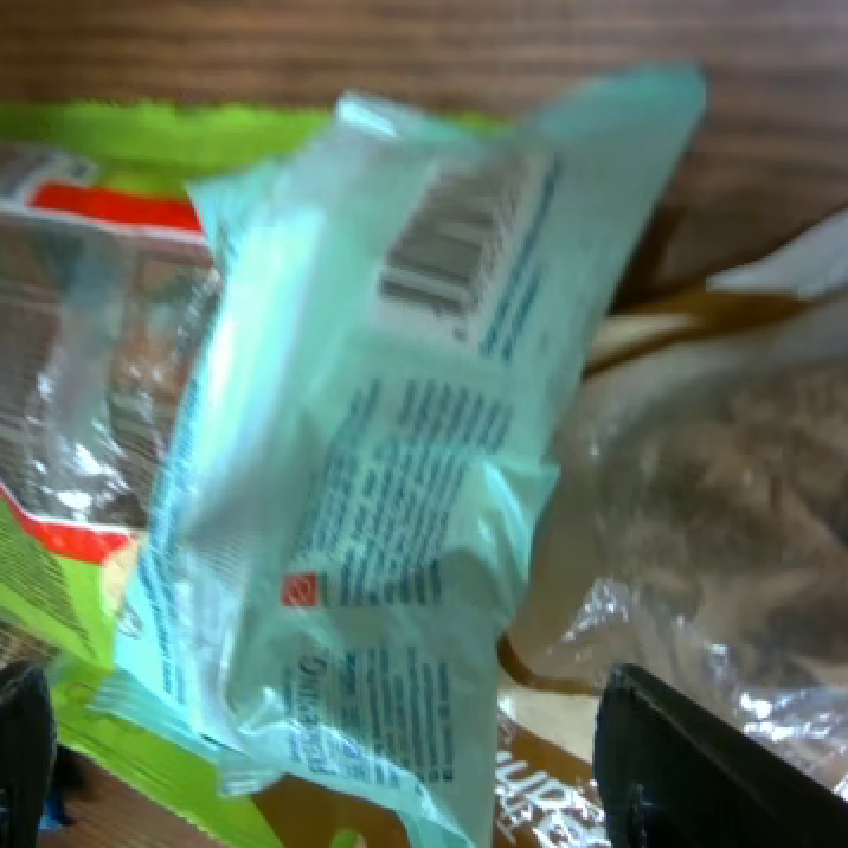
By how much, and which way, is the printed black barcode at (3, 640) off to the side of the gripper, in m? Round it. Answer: left: 0.09 metres
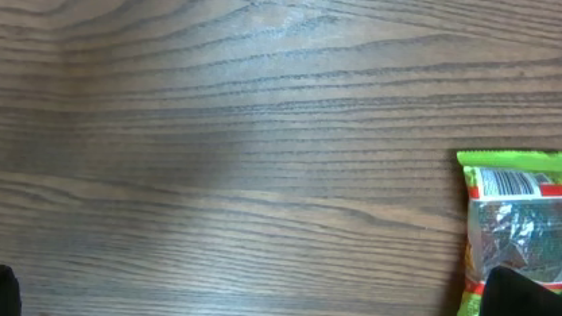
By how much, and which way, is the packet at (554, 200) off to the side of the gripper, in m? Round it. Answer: right: 0.22 metres
